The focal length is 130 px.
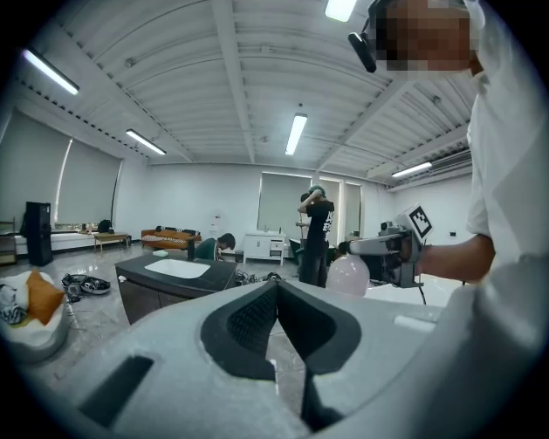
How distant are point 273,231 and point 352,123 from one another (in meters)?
3.281

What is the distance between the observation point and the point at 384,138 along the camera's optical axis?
1.961 metres

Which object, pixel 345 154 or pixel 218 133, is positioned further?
pixel 345 154

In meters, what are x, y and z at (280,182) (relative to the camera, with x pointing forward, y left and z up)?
(3.961, -0.187, 1.134)

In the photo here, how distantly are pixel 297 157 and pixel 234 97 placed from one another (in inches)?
96.05

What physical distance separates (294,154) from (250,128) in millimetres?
1478

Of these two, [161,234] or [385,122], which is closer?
[385,122]

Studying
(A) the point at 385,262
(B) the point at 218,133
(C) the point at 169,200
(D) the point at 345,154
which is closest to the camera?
(A) the point at 385,262

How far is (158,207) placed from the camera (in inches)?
140.98

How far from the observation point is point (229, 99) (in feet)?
5.050

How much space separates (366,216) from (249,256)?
4.048 m

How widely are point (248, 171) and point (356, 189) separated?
3.739 meters

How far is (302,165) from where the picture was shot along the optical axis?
12.065ft

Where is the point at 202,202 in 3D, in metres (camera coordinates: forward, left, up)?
(3.729, 2.189, 0.529)

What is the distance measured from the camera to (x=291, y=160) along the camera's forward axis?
364.9 centimetres

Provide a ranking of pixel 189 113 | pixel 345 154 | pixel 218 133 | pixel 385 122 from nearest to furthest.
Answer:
pixel 385 122 → pixel 189 113 → pixel 218 133 → pixel 345 154

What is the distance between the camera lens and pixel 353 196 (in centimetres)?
412.9

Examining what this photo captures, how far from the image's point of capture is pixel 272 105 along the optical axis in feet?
5.534

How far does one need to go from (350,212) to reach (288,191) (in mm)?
2264

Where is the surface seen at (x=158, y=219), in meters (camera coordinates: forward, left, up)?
(3.581, 3.874, -0.014)

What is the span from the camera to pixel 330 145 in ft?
8.769

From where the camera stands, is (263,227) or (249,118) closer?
(249,118)

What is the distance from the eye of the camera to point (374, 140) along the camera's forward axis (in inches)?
84.47
